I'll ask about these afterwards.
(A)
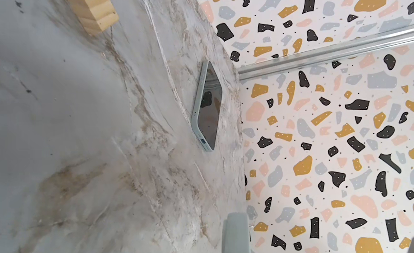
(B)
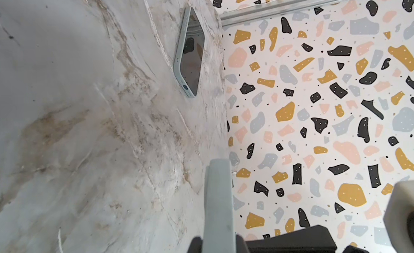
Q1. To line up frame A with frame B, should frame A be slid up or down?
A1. up

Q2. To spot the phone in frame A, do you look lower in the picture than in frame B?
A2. yes

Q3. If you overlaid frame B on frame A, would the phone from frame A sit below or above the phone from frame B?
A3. below

